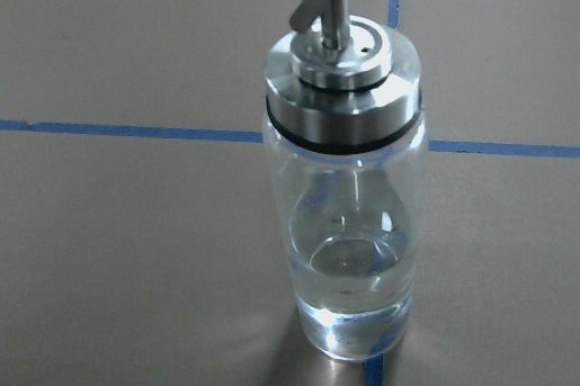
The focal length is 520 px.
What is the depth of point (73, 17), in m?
0.480
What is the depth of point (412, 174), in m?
0.188
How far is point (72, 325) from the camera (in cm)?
27.7
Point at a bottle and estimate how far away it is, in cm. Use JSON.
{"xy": [345, 132], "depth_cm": 15.8}
